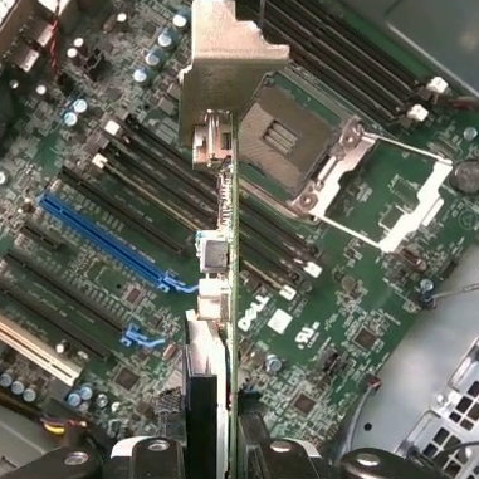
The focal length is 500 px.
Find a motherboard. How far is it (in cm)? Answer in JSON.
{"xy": [66, 250], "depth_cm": 31.4}
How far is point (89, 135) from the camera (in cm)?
30.9
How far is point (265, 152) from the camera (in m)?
0.31
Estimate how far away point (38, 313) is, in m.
0.31
